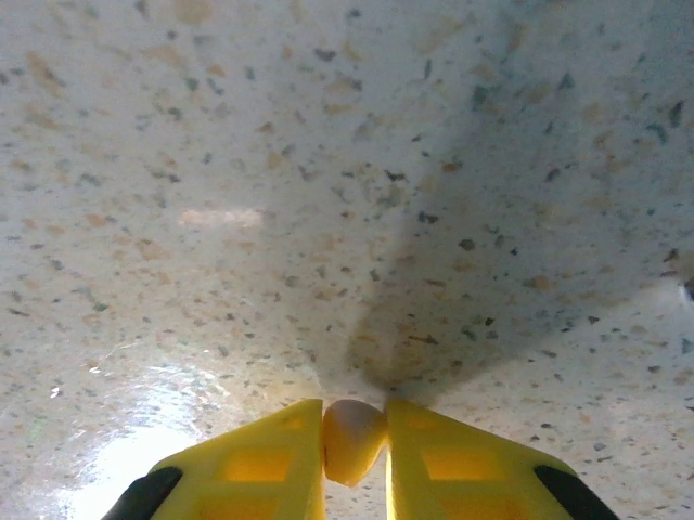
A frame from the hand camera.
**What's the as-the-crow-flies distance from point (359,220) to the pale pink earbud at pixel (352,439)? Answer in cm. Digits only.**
4.5

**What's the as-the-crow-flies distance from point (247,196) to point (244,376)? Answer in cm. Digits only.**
4.6

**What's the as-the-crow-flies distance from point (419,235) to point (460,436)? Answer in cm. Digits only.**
3.6

